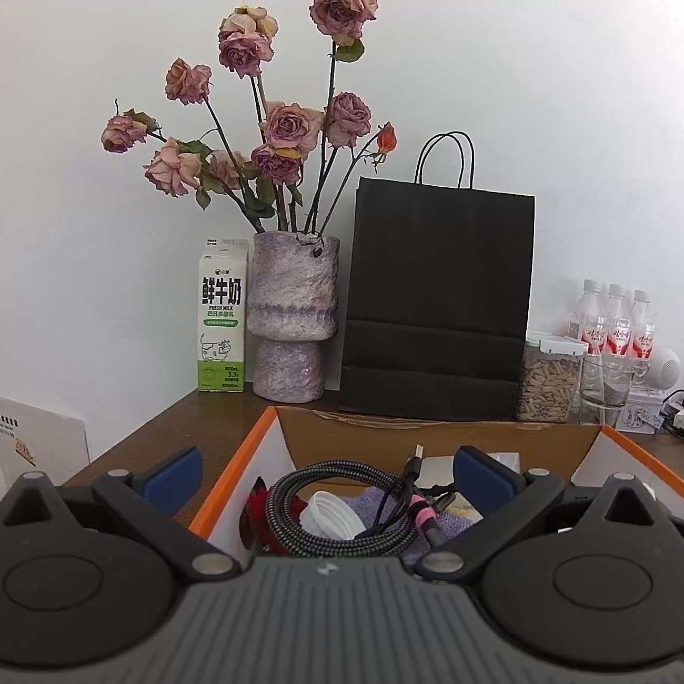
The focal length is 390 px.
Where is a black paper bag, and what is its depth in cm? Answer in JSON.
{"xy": [441, 260], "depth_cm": 51.0}
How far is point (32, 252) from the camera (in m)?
0.704
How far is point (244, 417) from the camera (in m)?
0.507
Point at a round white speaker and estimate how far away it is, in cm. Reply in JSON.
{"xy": [663, 373], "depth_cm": 52.5}
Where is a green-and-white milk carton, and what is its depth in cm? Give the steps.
Location: (222, 283)
Endpoints: (220, 390), (223, 239)
Size in the image = √((223 - 220)² + (390 - 239)²) = 151 px
Physical size ≈ 23.4 cm
Depth = focal length · physical size / size in the image = 390 · 23.4 / 151 = 60.4 cm
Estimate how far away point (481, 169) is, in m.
0.573
